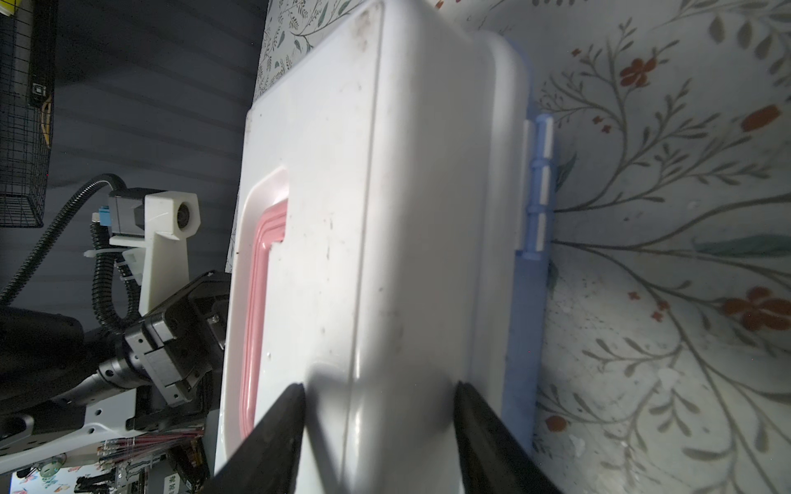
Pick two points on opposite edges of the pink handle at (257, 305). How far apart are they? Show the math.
Real span ≈ 11.5 cm
Edges: (239, 423), (274, 205)
Span in pixels = √((274 − 239)² + (423 − 205)²) = 221 px
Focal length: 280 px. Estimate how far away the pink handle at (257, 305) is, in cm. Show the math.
Distance = focal length × real span / span in pixels = 280 × 11.5 / 221 = 14.6 cm
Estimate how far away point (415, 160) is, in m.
0.075
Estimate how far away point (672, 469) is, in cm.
11.6
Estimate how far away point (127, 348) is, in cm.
21.2
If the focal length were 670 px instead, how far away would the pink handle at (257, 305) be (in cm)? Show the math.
Distance = focal length × real span / span in pixels = 670 × 11.5 / 221 = 34.9 cm
